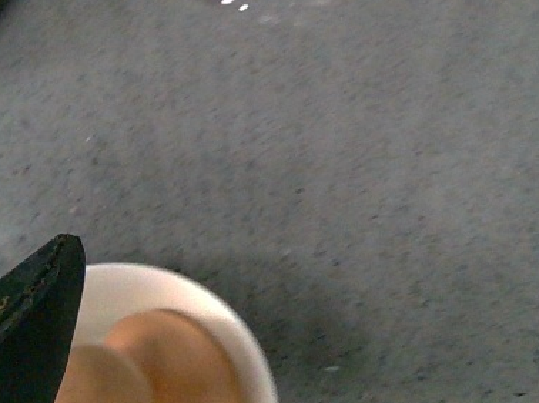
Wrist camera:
Operator: how far is the egg at pixel (190, 372) away from the gripper tips
Robot: 11.1 cm.
Operator: Does the bowl at pixel (120, 291) lie left or right of the jaws?
Robot: The answer is left.
Operator: In the gripper's camera frame: up or down to point at the bowl at pixel (120, 291)?
Robot: That's a move down.
